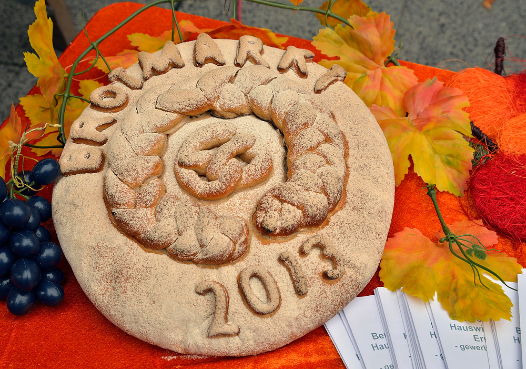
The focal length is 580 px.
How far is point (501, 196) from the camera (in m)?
0.757
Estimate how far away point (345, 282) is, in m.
0.623
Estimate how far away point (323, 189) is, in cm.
61.9
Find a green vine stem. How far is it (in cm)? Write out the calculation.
Position in the image: (463, 246)
Edge pixels: (426, 186), (514, 289)
Apparent size = √((514 - 426)² + (289 - 186)²) = 135 px
Real size ≈ 16.1 cm
Distance = focal length · real size / apparent size = 580 · 16.1 / 135 = 69.2 cm
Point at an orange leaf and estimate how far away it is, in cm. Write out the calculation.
Position in the image: (448, 273)
Edge pixels: (383, 253), (511, 301)
Apparent size = √((511 - 383)² + (301 - 253)²) = 137 px
Real size ≈ 16.0 cm
Distance = focal length · real size / apparent size = 580 · 16.0 / 137 = 67.7 cm
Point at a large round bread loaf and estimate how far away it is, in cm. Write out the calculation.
Position in the image: (223, 197)
Edge pixels: (55, 226), (392, 166)
Apparent size = √((392 - 55)² + (226 - 166)²) = 342 px
Real size ≈ 37.2 cm
Distance = focal length · real size / apparent size = 580 · 37.2 / 342 = 63.1 cm
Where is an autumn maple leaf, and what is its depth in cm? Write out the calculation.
Position in the image: (430, 135)
Edge pixels: (412, 88), (456, 195)
Apparent size = √((456 - 412)² + (195 - 88)²) = 116 px
Real size ≈ 14.9 cm
Distance = focal length · real size / apparent size = 580 · 14.9 / 116 = 74.5 cm
